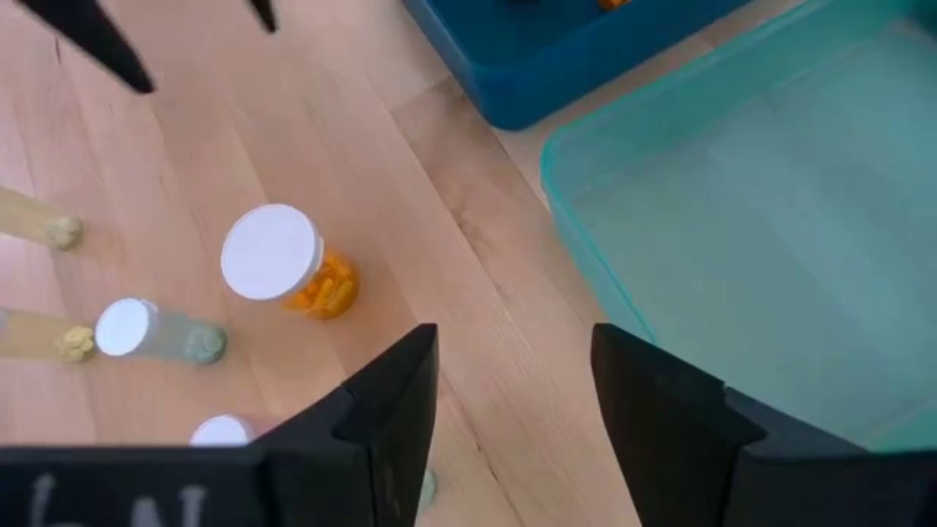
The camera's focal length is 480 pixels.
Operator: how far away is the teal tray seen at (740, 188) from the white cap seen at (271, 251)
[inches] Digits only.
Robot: 9.3
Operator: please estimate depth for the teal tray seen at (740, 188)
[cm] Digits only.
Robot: 25.0
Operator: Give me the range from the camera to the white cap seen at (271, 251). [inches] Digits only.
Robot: 7.9
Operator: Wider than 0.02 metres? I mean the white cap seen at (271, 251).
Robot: Yes.
